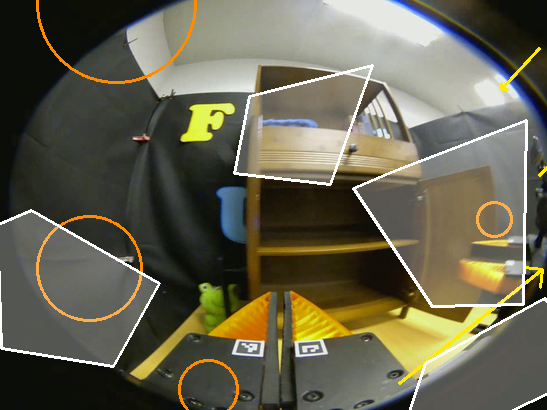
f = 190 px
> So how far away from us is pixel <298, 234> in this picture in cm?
67.1 cm
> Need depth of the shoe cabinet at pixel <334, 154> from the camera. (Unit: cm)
48.1 cm
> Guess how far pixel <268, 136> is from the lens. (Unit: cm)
48.4 cm
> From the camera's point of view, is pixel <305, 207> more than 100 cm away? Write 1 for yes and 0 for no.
0
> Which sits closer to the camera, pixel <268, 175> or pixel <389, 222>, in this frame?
pixel <268, 175>
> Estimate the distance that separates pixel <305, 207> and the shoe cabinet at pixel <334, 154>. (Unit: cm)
34.2 cm
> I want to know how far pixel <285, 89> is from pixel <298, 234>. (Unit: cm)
78.5 cm
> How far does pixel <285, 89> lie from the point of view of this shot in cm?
73.4 cm
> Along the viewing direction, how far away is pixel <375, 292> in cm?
63.0 cm
